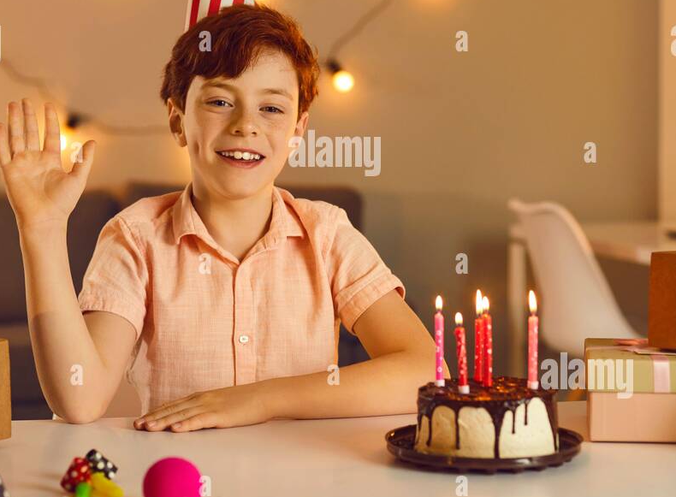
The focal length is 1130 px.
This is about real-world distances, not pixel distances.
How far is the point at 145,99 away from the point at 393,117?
2.71ft

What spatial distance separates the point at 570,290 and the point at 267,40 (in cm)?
162

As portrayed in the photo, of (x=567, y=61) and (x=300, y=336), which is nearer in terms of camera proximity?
(x=300, y=336)

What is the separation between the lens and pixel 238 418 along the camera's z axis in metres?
1.28

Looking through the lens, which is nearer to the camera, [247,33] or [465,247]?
[247,33]

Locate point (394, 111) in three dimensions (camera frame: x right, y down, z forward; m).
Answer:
(0.19, -0.46, 3.78)

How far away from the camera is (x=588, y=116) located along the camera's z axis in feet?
12.7

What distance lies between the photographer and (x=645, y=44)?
152 inches

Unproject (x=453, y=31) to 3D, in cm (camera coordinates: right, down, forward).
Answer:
(39, -73, 377)

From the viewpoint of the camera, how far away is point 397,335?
1.57m

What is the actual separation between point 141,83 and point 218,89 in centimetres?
223

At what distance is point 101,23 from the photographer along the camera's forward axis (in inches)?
144

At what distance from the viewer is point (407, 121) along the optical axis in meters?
3.79

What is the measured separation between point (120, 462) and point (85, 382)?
240 millimetres

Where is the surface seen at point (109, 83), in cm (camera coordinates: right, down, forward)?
(-75, -54, 368)

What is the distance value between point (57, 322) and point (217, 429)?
0.75ft

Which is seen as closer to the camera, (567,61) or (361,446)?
(361,446)

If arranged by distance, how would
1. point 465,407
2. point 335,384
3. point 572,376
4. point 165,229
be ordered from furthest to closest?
point 572,376
point 165,229
point 335,384
point 465,407

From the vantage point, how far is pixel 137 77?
3694 mm

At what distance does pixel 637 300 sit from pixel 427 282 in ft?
2.38

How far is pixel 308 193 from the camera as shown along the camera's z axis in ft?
11.8

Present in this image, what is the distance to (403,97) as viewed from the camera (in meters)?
3.78

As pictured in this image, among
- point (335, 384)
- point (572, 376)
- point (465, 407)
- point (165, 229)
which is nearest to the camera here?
point (465, 407)
